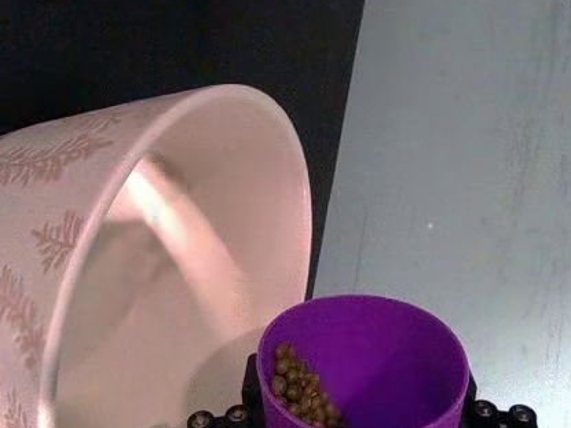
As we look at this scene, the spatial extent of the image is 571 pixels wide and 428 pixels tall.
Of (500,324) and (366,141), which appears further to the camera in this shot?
(366,141)

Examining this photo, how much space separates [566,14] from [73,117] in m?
0.702

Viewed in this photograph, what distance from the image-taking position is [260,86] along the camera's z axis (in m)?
0.324

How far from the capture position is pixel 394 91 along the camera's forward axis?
75.2 cm

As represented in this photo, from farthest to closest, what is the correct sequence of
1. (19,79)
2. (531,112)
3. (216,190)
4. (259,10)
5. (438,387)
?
(531,112) → (259,10) → (216,190) → (19,79) → (438,387)

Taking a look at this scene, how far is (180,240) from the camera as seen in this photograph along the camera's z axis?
0.233 m

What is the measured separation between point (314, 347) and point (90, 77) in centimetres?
12.9

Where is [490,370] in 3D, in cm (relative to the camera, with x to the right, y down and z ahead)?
(25.8, 19.7, 68.0)

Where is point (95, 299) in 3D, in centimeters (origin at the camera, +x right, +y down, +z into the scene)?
(-7.1, 3.2, 21.2)

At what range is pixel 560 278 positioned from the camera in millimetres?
653

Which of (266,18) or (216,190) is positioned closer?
(216,190)

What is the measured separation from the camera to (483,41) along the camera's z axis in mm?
706

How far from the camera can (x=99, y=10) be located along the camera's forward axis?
20.2 cm

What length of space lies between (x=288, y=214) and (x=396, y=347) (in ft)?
0.243

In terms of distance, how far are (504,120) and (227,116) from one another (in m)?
0.610

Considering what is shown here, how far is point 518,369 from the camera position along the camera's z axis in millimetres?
667

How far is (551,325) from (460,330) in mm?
110

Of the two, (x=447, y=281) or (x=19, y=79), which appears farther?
(x=447, y=281)

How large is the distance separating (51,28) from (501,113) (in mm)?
629

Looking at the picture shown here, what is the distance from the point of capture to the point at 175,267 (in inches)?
9.23

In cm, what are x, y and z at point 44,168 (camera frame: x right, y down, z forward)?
(-5.7, -1.1, 13.2)

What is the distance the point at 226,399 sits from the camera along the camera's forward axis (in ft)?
0.709

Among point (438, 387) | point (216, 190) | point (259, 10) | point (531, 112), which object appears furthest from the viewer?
point (531, 112)
